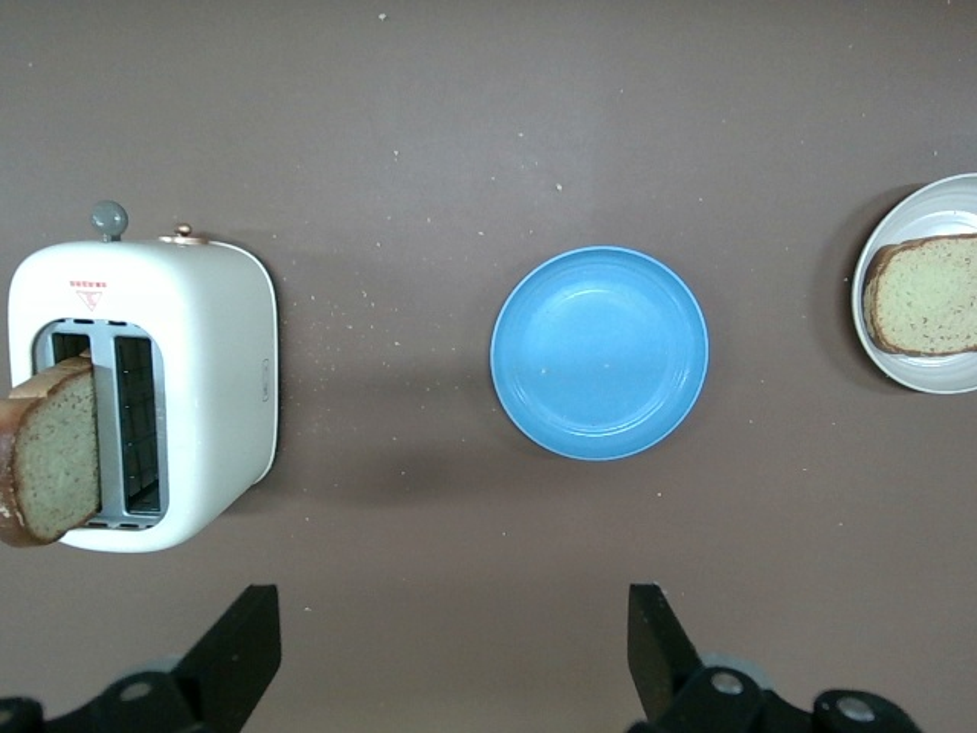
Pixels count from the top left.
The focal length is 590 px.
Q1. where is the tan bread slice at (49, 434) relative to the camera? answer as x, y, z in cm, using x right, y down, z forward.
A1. -27.5, 3.8, 36.3

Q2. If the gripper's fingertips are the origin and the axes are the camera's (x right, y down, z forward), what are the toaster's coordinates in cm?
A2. -20.3, -9.8, 22.9

